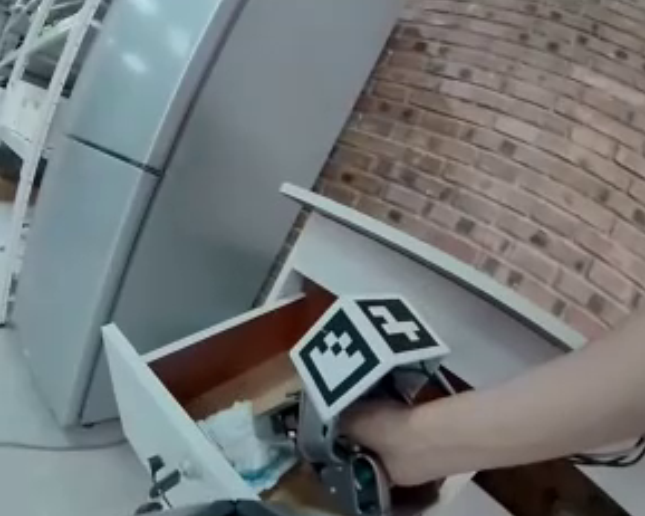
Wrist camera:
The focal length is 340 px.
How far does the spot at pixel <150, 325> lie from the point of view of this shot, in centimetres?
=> Approximately 70.5 centimetres.
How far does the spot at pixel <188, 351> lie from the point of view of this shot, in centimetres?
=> Approximately 33.3 centimetres.
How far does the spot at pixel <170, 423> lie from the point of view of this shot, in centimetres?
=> Approximately 18.4 centimetres.
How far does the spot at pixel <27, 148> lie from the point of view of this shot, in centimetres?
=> Approximately 77.6 centimetres.
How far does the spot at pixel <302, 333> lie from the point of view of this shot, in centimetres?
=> Approximately 50.4 centimetres.
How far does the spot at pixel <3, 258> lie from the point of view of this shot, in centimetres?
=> Approximately 84.7 centimetres.
